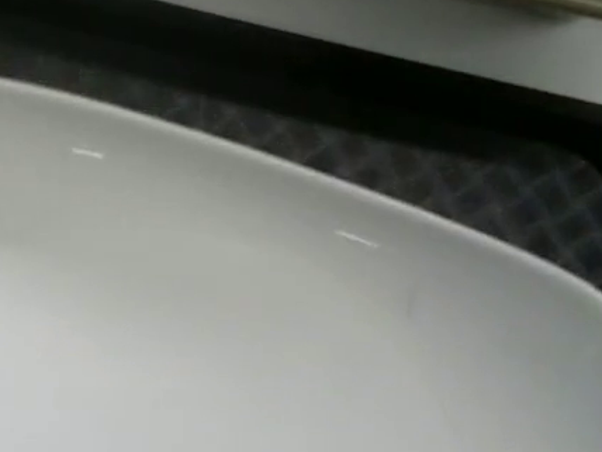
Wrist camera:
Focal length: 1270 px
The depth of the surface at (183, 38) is 37.5 centimetres.
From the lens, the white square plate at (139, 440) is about 35.5 centimetres away.
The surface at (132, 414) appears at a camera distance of 35.6 centimetres.
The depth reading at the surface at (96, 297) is 35.9 centimetres.
